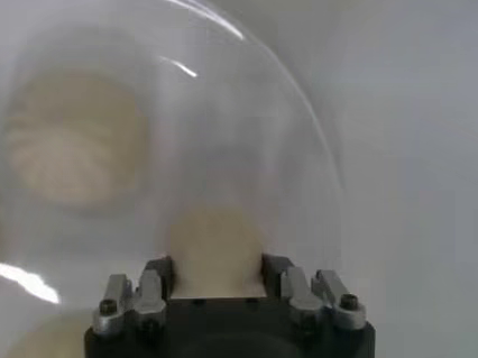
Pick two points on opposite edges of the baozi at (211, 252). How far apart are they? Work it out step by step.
Actual size ≈ 5.8 cm
Edge pixels: (168, 254), (263, 250)
Apparent size = √((263 − 168)² + (254 − 250)²) = 95 px
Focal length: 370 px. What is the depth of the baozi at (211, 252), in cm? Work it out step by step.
Distance from the camera = focal length × actual size ÷ apparent size = 370 × 5.8 ÷ 95 = 22.6 cm
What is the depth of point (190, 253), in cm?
22.5
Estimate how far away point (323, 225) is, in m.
0.255
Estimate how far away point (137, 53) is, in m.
0.237
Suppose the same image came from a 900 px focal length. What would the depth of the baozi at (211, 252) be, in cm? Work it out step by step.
Distance from the camera = focal length × actual size ÷ apparent size = 900 × 5.8 ÷ 95 = 54.9 cm
